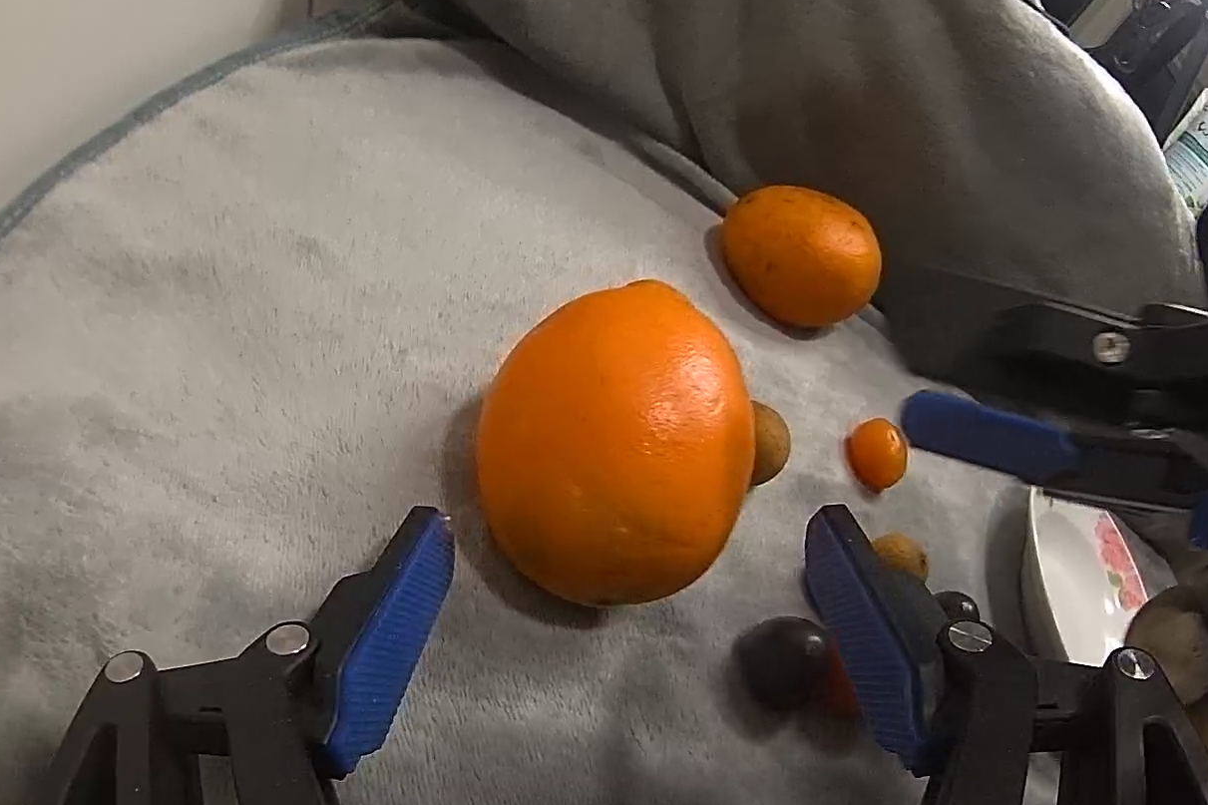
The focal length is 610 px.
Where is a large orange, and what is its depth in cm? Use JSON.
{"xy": [619, 422], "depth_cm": 11.3}
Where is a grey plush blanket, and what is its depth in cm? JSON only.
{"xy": [225, 341], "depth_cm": 13.0}
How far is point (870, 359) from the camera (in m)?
0.297
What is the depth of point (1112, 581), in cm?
27.7
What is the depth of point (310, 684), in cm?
6.5
